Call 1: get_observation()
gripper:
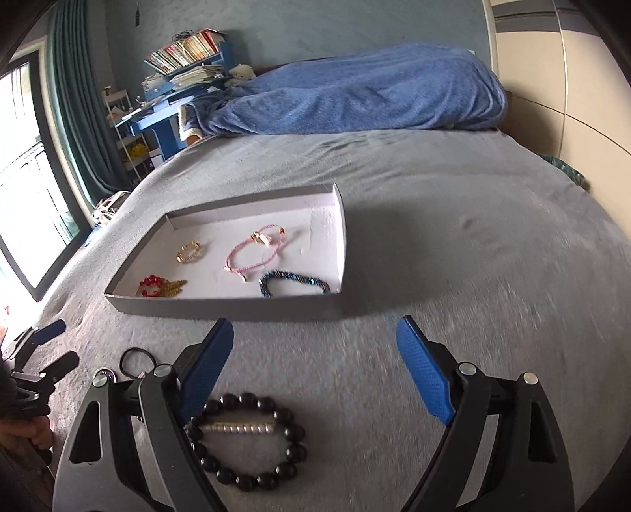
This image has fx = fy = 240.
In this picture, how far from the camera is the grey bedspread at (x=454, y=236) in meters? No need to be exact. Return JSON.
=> {"answer_m": 0.26}
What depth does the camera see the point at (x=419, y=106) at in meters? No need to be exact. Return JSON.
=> {"answer_m": 0.67}
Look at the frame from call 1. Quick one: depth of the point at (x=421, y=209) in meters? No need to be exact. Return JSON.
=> {"answer_m": 0.31}
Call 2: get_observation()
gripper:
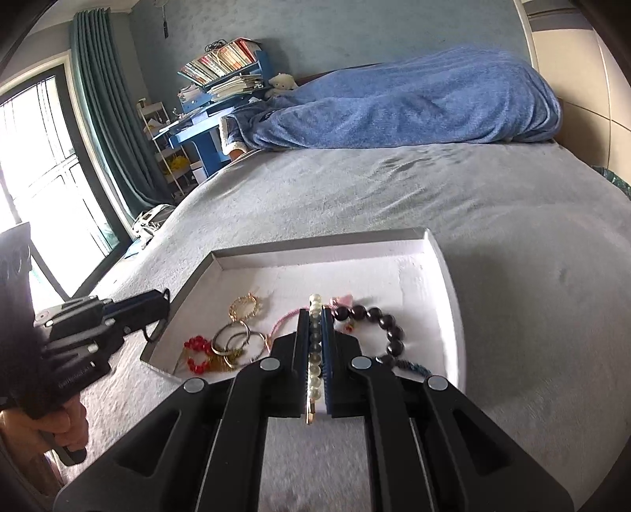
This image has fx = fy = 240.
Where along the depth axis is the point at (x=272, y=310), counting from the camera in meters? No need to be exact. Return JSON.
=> {"answer_m": 0.26}
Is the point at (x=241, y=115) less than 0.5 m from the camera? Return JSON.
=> {"answer": false}
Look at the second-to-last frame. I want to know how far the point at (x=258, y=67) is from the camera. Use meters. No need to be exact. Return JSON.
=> {"answer_m": 1.29}
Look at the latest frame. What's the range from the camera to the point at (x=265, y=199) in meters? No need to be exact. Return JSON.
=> {"answer_m": 0.53}
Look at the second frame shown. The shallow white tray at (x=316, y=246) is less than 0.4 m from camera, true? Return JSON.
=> {"answer": true}
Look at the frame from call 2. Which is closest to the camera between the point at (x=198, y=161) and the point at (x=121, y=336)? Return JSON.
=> {"answer": "point at (x=121, y=336)"}
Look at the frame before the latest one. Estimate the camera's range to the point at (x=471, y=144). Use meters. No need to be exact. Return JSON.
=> {"answer_m": 0.54}
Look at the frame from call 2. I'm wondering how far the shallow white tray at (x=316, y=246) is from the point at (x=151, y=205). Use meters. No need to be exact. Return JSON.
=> {"answer_m": 1.89}
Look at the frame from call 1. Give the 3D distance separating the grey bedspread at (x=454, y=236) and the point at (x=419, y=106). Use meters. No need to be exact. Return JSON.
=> {"answer_m": 0.68}
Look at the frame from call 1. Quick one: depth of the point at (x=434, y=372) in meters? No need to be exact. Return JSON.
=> {"answer_m": 0.07}
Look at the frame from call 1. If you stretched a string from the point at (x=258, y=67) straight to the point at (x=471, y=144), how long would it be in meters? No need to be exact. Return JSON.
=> {"answer_m": 1.52}
